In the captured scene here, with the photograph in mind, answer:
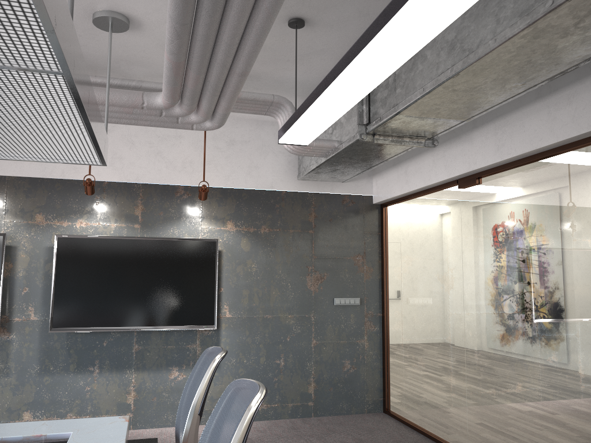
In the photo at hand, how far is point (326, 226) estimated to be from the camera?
19.6 ft

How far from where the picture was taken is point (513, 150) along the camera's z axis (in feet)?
12.4

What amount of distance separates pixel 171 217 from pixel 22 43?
3.85 metres

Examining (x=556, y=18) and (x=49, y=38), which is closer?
(x=49, y=38)

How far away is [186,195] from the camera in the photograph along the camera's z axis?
558 centimetres

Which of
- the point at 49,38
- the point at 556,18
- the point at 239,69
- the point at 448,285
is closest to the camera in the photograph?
the point at 49,38

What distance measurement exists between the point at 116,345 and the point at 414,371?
309 centimetres

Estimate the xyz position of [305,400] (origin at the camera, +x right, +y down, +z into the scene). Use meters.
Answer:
(0.11, 1.99, 5.70)

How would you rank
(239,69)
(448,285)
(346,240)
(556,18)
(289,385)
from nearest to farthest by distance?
(556,18), (239,69), (448,285), (289,385), (346,240)

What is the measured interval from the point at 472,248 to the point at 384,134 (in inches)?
51.4

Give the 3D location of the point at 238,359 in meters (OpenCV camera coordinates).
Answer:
(-0.62, 1.49, 5.55)

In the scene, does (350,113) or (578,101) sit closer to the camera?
(578,101)

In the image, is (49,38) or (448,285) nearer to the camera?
(49,38)

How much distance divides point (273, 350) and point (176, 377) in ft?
3.52

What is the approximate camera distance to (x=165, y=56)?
3.05 meters

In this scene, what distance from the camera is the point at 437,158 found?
15.8 feet

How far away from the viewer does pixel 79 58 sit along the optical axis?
2112 mm

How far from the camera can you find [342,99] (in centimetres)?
263

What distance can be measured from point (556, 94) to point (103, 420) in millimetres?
3450

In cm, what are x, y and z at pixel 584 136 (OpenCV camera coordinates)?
(183, -54, 324)

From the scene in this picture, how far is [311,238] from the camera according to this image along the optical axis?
5.92 metres

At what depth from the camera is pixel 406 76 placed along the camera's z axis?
3449mm

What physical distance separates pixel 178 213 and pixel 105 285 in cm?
105
